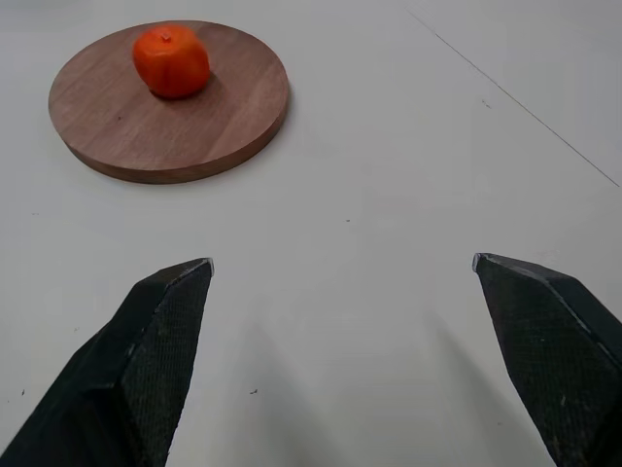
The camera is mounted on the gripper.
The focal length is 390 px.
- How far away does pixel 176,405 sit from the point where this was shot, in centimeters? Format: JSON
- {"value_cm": 7.7}
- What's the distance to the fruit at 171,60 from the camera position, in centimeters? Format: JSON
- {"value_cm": 20.4}
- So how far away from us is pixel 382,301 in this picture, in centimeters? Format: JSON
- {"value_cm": 16.2}
